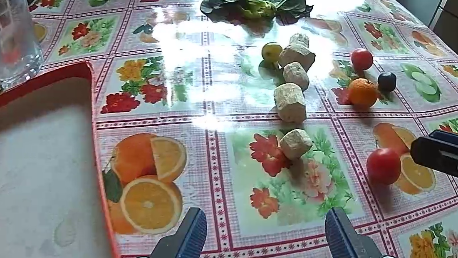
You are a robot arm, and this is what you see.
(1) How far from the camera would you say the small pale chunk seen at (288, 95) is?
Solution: Depth: 230 mm.
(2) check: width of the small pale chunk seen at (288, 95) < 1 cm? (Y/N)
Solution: N
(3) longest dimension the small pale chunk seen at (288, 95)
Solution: 38 mm, roughly.
